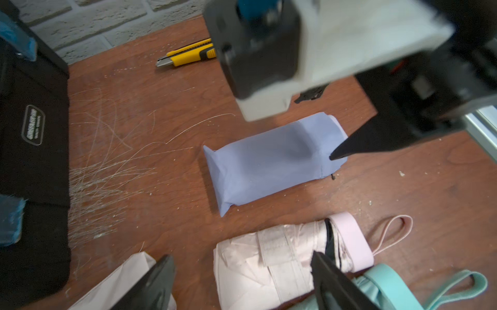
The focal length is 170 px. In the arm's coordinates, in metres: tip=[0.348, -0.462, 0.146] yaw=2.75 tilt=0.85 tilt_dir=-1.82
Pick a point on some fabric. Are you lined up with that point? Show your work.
Fabric: pixel (277, 159)
Spot straight below the gripper: (259, 246)
Offset right in the image ≈ 0.023 m
Offset up in the image ≈ 0.088 m
Image right, in the arm's axes = (cos(yaw), sin(yaw)) = (cos(2.75), sin(2.75)) = (-0.924, 0.382)
Image up, in the arm's axes = (-sin(yaw), cos(yaw)) = (-0.382, -0.924)
Move = offset right * image right + offset up * image up = 0.023 * (-0.924, 0.382) + 0.088 * (-0.382, -0.924) = (-0.055, -0.073) m
Goal = tip + move = (0.348, -0.462) + (-0.055, -0.073) = (0.293, -0.535) m
Distance to move = sqrt((-0.055)^2 + (-0.073)^2) = 0.091 m
Lined up (within 0.02 m)? 0.091 >= 0.02, so no
